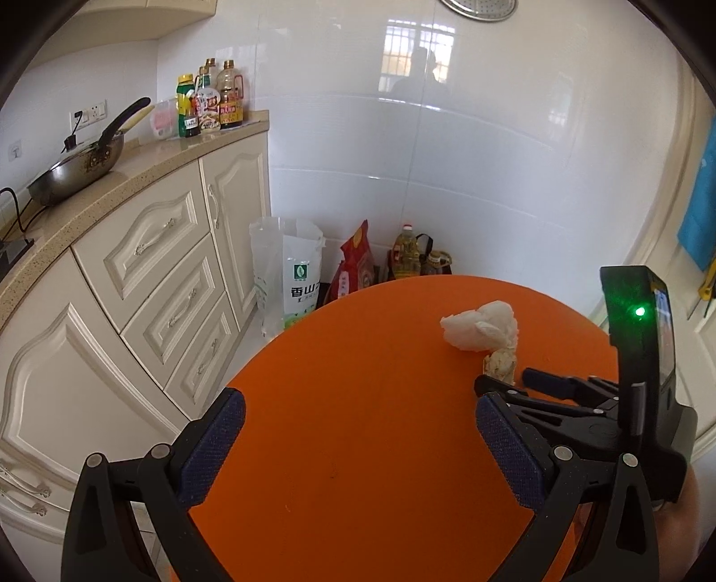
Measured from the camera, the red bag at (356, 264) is 1.043 m away.
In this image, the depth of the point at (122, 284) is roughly 0.436 m.
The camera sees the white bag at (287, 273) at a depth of 1.031 m.
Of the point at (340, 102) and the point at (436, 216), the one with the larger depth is the point at (436, 216).
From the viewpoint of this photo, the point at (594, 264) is 1.048 m away.
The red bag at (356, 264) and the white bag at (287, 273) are 0.260 m apart.
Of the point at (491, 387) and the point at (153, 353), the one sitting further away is the point at (153, 353).
